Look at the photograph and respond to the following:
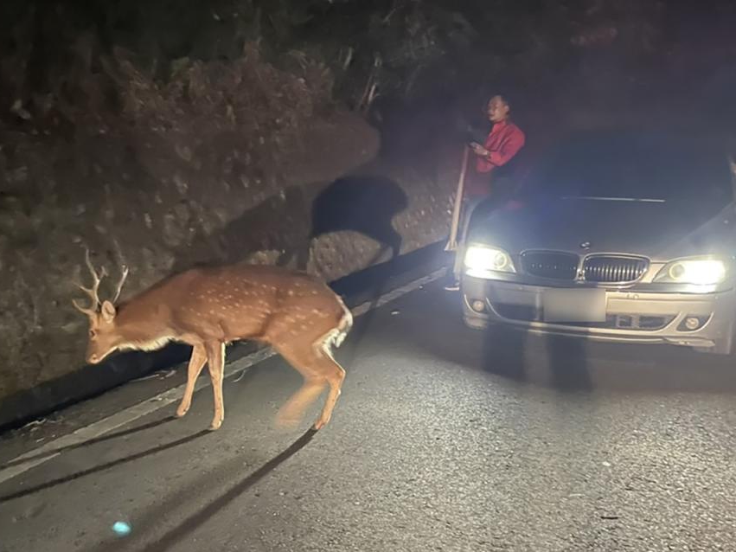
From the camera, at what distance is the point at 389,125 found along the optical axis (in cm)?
1430

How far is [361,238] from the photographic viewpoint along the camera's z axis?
36.8ft

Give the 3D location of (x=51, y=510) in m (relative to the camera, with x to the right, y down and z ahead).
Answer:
(-1.63, 1.21, 4.10)

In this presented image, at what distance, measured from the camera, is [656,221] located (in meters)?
6.70

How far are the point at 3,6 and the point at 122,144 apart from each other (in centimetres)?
160

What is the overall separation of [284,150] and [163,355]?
4583 mm

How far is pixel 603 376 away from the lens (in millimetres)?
6157

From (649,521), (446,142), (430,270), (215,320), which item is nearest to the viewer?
(649,521)

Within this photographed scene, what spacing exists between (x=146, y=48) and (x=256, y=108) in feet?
6.87

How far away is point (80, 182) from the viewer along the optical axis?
6.95 m

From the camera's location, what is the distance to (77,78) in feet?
24.9

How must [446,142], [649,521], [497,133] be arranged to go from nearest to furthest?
1. [649,521]
2. [497,133]
3. [446,142]

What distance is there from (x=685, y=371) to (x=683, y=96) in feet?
107

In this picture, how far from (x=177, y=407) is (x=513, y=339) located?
10.3 feet

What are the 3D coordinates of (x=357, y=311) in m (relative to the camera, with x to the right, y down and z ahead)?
(-0.11, 0.36, 8.15)

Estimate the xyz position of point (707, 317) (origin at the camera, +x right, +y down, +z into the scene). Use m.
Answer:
(2.60, 0.31, 6.12)

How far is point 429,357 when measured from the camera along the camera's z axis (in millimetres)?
6617

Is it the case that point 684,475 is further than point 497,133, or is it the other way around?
point 497,133

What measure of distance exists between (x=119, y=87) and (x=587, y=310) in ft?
17.0

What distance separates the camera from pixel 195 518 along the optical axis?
4013 millimetres

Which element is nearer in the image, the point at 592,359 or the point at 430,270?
the point at 592,359

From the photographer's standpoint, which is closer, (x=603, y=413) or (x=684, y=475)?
(x=684, y=475)

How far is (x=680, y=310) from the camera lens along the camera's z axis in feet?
19.9
